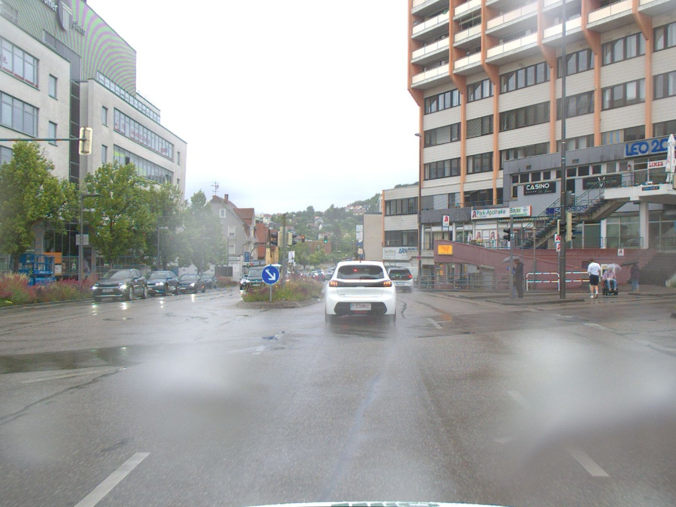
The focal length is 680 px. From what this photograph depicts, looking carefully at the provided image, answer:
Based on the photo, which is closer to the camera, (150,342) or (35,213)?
(150,342)

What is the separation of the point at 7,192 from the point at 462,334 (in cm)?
3650

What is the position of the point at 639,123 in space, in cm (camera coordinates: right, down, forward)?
(2505, -1030, 5632)

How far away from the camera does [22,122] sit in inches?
2091

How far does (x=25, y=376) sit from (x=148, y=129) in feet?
246

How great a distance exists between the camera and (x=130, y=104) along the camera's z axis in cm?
7310

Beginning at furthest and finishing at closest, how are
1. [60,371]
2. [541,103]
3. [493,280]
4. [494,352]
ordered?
[541,103] → [493,280] → [494,352] → [60,371]

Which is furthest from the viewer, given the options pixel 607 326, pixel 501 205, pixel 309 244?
pixel 501 205

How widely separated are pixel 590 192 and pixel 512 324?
41.1 metres

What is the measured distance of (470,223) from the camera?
217ft

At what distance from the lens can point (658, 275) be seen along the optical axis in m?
41.1

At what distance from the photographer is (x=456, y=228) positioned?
220 ft

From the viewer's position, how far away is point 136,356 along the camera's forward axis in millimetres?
10860

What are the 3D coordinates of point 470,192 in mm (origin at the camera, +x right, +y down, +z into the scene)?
(14297, -6297, 73658)

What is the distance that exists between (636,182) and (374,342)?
128 feet

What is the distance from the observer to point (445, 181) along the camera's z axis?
77.4m

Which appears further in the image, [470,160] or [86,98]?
[470,160]

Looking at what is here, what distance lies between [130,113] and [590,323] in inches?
2598

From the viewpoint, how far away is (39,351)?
38.4ft

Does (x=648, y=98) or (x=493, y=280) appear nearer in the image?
(x=493, y=280)

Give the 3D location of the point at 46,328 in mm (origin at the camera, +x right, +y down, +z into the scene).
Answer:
(-6911, 1686, 16329)

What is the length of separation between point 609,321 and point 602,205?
104 feet

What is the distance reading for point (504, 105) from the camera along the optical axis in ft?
228
